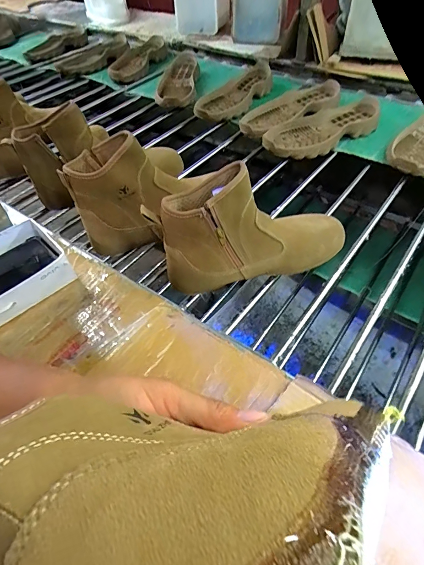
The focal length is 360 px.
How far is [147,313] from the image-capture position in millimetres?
438

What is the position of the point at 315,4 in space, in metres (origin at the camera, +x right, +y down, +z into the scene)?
(0.252, -0.677, 0.873)

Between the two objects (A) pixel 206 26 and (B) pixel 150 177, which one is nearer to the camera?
(B) pixel 150 177

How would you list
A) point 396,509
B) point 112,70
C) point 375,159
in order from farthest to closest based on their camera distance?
point 112,70 → point 375,159 → point 396,509

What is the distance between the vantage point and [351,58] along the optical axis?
2.975 feet

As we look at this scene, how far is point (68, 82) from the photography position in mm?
1020

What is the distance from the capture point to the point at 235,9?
3.431ft

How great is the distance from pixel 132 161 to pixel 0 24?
3.234 feet

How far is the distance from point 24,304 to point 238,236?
0.278 m

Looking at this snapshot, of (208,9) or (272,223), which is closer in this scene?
(272,223)

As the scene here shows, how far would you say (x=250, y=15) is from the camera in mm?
1021

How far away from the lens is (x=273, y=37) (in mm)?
1056

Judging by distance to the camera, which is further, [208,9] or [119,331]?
[208,9]

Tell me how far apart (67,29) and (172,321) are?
1166 millimetres

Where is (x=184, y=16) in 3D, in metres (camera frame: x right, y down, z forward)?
(-0.085, -0.830, 1.115)

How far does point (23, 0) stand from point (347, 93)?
1.138m

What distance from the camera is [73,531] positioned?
9.4cm

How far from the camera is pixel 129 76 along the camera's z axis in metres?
0.989

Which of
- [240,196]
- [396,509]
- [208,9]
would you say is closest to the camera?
[396,509]

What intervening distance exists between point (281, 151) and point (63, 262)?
1.521 ft

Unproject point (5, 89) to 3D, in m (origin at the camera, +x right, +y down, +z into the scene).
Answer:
(-0.339, -0.316, 0.586)

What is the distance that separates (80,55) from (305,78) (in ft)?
2.159

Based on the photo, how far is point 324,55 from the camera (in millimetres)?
905
